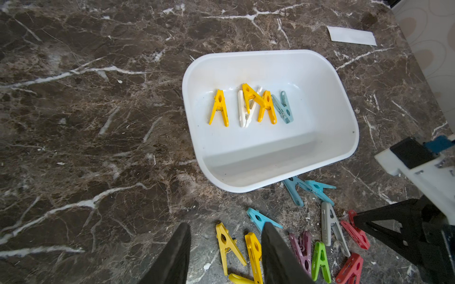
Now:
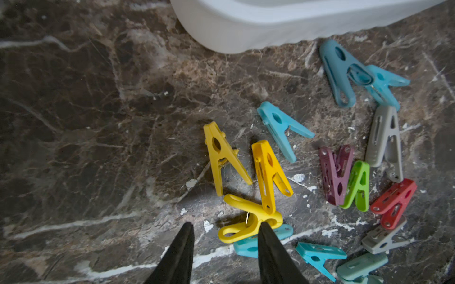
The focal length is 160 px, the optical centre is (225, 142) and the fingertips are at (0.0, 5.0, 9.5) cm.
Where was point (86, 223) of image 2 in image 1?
out of view
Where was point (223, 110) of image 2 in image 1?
[226, 213]
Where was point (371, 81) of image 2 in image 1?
[311, 189]
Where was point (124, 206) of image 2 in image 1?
out of view
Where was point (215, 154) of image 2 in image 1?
[222, 245]
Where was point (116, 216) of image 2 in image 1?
out of view
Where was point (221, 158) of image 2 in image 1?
[226, 247]
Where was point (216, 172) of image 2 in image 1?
[223, 257]
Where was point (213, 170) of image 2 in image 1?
[221, 256]
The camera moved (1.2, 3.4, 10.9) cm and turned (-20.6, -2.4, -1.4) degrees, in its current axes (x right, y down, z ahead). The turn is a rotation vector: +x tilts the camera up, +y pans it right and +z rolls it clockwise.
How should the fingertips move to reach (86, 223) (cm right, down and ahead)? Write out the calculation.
In image 1: out of view, so can't triangulate
Estimated depth ≈ 11.8 cm
Right of the camera ≈ -10.3 cm
Down from the camera ≈ 5.7 cm
From the fingertips = (right, down, depth) - fingertips = (-10.3, 5.7, 11.8) - (0.0, 5.0, 9.5) = (-10.3, 0.7, 2.3) cm
Between the fingers? no
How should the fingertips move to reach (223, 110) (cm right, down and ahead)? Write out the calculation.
In image 1: (226, 213)
Lens distortion: small, but non-square pixels can throw off triangulation
Estimated depth ≈ 13.2 cm
Right of the camera = (x - centre x) · depth / focal length = (223 - 225) · 13.2 / 160 = -0.2 cm
Down from the camera = (y - centre y) · depth / focal length = (110 - 142) · 13.2 / 160 = -2.6 cm
From the fingertips = (right, down, depth) - fingertips = (-0.2, -2.6, 13.2) - (0.0, 5.0, 9.5) = (-0.2, -7.6, 3.7) cm
Between the fingers? no
